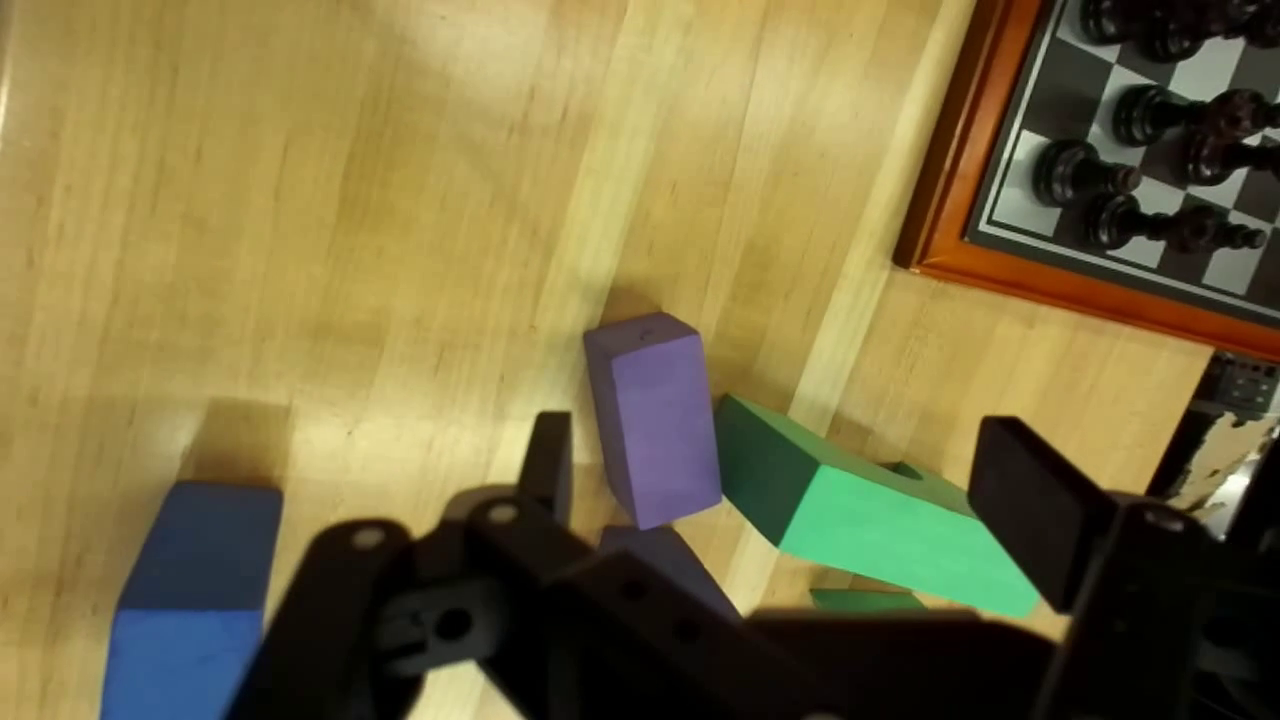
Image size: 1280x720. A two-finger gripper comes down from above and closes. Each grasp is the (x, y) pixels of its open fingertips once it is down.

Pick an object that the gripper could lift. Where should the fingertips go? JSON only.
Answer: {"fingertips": [[775, 555], [863, 432]]}

